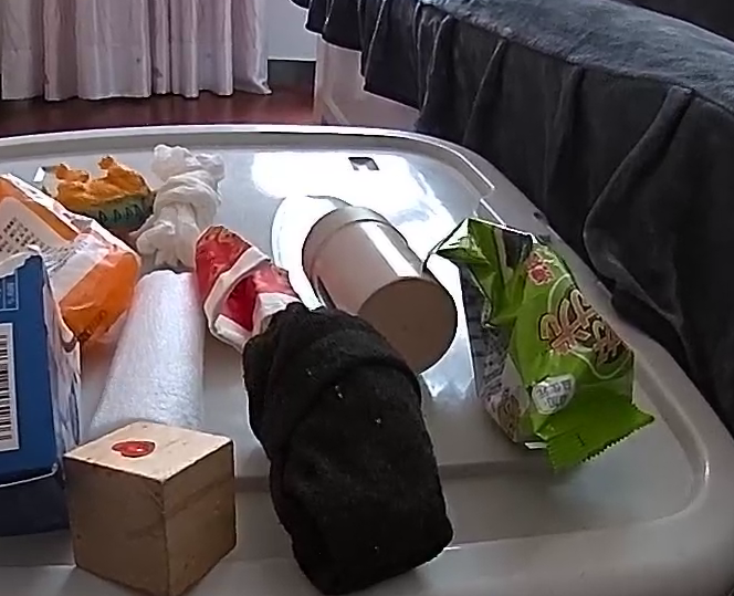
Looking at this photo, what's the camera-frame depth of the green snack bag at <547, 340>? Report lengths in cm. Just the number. 22.3
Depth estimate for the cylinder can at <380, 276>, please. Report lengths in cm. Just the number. 26.3
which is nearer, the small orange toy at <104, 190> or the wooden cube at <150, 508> wooden cube
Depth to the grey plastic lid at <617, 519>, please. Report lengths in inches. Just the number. 8.9
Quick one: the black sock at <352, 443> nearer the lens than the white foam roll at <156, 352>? Yes
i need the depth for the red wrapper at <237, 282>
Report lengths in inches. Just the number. 10.9
